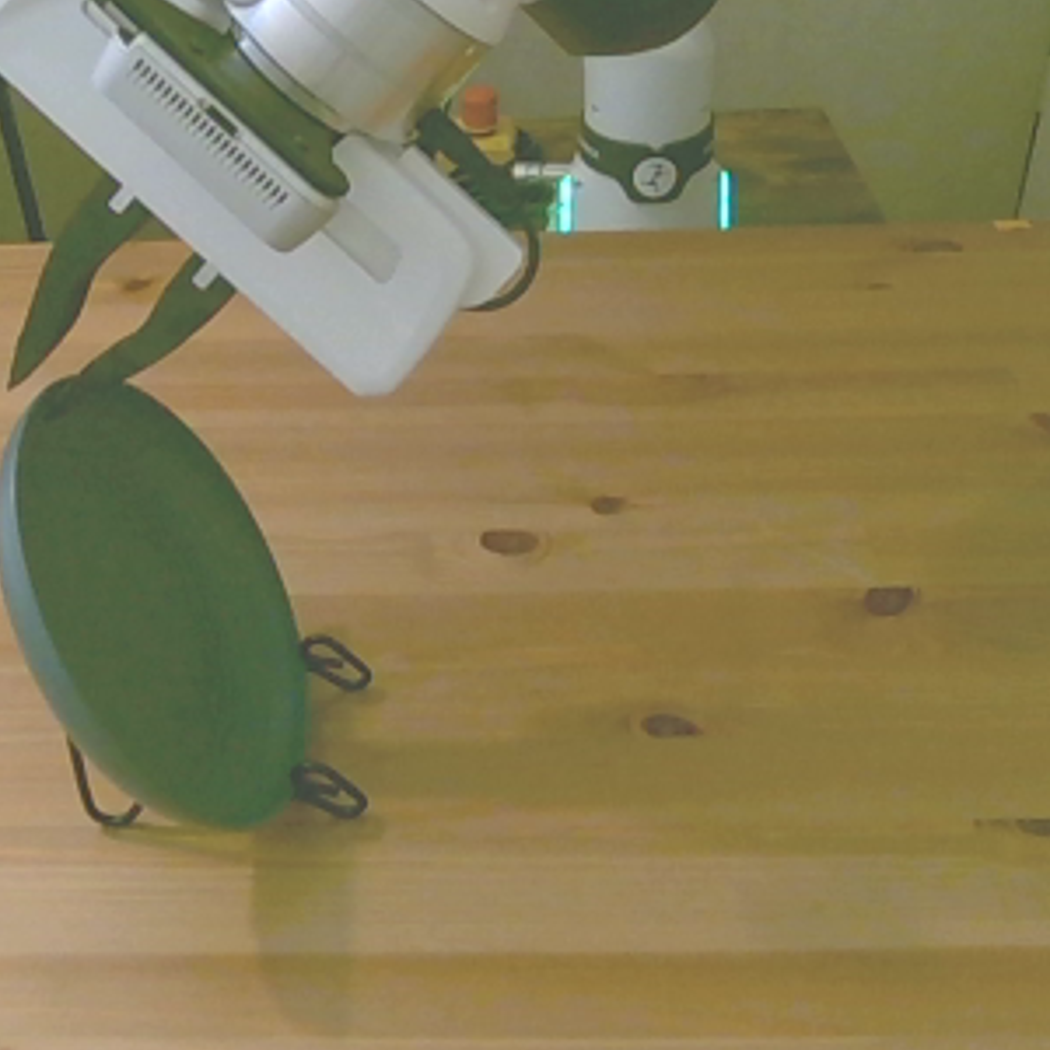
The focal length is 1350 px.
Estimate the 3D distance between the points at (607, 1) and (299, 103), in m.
0.139
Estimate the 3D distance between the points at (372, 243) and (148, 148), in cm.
8.6
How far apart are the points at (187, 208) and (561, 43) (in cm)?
17.3
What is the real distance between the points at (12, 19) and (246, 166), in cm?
9.7
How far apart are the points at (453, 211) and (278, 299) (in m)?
0.072
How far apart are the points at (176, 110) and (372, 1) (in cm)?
8.9
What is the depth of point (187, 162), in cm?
47.7
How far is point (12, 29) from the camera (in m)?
0.474
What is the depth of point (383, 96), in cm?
44.4
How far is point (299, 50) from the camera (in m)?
0.433
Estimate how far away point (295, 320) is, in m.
0.487
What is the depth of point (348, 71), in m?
0.435
